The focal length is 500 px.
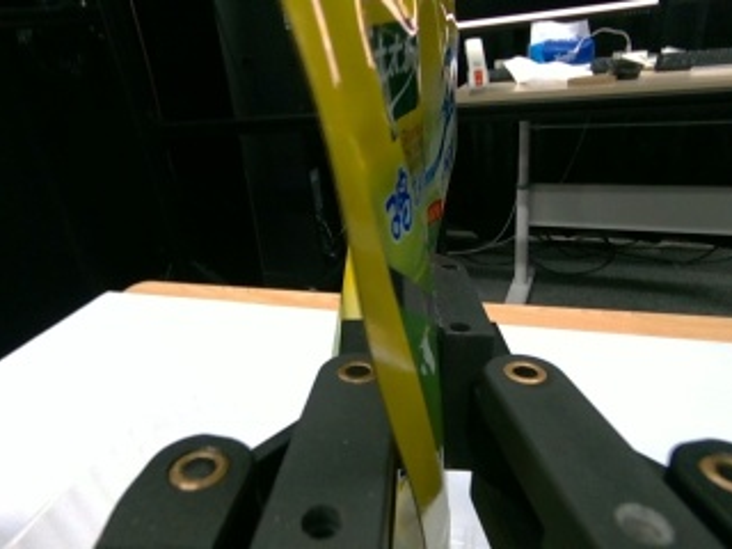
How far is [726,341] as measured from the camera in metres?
0.434

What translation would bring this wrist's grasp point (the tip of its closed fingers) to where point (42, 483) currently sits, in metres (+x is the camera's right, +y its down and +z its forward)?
(-0.255, 0.152, 0.264)

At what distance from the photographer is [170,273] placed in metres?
1.588

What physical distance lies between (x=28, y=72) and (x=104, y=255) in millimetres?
488

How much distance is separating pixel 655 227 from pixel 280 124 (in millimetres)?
1204

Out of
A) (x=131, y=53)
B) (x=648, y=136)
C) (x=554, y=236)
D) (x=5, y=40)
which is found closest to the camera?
(x=5, y=40)

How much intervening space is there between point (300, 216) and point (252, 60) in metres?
0.523

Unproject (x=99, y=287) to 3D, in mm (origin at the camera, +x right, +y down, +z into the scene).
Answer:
(-752, 35, 1404)

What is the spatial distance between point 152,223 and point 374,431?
1.632m

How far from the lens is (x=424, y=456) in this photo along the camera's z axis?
0.065 metres

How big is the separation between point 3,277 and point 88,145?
0.411 metres

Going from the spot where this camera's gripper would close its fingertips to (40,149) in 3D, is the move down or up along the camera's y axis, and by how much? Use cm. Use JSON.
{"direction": "up", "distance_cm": 31.6}

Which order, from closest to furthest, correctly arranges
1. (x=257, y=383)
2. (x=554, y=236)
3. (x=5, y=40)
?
1. (x=257, y=383)
2. (x=5, y=40)
3. (x=554, y=236)

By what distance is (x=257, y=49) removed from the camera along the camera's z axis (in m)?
1.497

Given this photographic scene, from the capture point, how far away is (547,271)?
1.886 m

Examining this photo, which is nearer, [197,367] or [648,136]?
[197,367]

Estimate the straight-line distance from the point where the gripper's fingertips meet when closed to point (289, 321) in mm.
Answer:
438

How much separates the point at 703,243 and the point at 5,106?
7.323 ft

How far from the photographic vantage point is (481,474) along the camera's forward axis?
0.254 feet

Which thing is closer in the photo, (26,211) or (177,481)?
(177,481)

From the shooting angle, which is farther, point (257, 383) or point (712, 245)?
point (712, 245)

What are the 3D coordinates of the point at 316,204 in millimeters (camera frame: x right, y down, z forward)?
(-175, -249, 1778)

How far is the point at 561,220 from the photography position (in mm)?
1667

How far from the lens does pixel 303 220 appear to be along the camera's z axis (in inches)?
69.60

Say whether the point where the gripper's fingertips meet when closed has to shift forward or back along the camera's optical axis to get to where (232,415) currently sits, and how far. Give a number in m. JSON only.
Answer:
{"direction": "forward", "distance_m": 0.201}

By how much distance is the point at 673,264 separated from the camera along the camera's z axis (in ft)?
5.955

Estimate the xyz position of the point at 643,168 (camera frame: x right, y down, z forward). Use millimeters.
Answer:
(941, -361, 1668)
